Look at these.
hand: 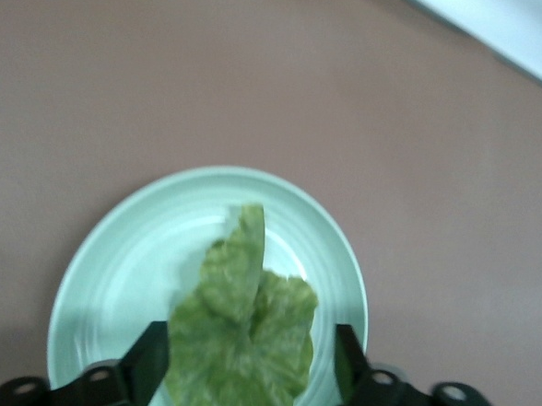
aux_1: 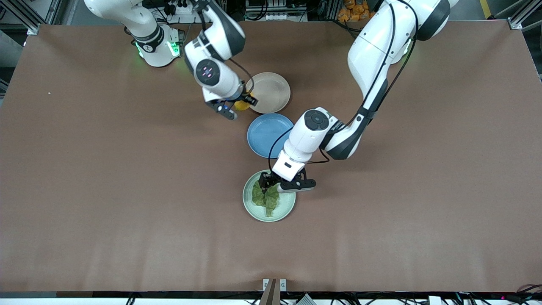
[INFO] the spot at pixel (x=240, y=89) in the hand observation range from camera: 266 mm
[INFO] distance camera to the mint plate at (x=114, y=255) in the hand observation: 201 mm
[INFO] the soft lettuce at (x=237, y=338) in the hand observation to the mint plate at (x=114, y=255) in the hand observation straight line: 85 mm
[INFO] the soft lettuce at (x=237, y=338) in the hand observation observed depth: 204 mm
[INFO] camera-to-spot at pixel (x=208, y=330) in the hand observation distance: 204 mm
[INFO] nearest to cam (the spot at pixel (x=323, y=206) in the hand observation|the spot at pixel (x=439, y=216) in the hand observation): the spot at pixel (x=323, y=206) in the hand observation
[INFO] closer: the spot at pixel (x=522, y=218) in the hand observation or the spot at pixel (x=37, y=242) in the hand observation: the spot at pixel (x=37, y=242) in the hand observation
